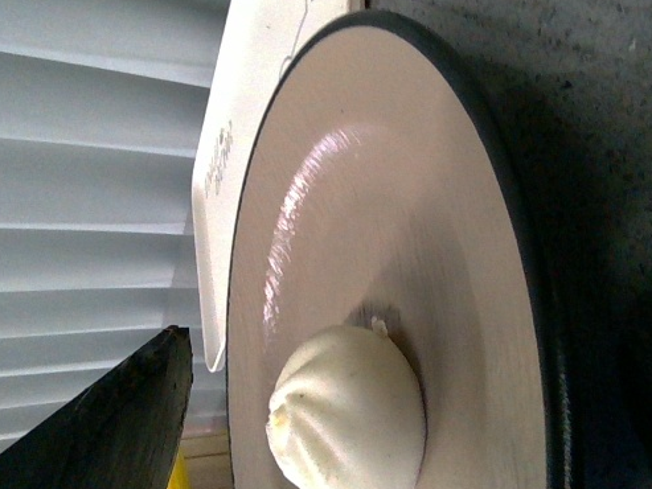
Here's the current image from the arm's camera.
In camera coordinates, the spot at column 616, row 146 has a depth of 0.124 m.
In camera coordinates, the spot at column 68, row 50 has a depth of 0.515 m.
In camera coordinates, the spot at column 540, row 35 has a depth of 0.148 m.
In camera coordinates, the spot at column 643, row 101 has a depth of 0.118 m.
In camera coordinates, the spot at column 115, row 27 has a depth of 0.523 m.
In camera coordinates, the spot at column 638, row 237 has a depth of 0.119 m.
